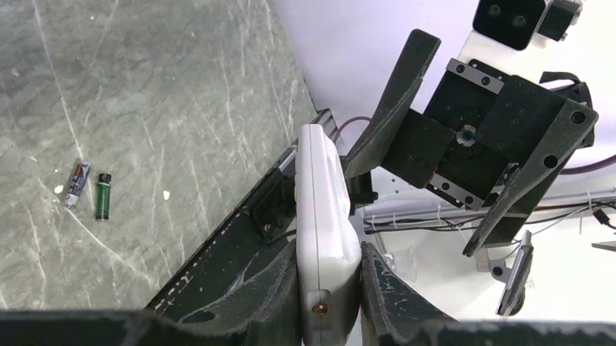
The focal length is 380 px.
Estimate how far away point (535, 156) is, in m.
0.22
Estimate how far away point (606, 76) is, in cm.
68.8
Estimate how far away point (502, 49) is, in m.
0.26
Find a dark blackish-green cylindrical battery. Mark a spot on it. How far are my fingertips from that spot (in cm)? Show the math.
Where the fingertips would meet: at (335, 248), depth ≈ 14.9 cm
Dark blackish-green cylindrical battery: at (104, 178), depth ≈ 33.9 cm
Forward = object depth − fingertip depth = 33.9 − 14.9 = 19.0 cm
Right of the fingertips ≈ -21.9 cm
Down from the fingertips ≈ -4.1 cm
Distance = √(forward² + right² + down²) = √(19.0² + (-21.9)² + (-4.1)²) = 29.3 cm
